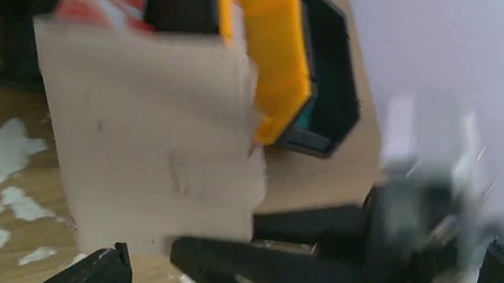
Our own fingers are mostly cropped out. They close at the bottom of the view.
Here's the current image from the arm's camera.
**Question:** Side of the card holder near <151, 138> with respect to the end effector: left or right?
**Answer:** left

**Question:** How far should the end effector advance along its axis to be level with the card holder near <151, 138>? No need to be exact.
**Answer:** about 6 cm

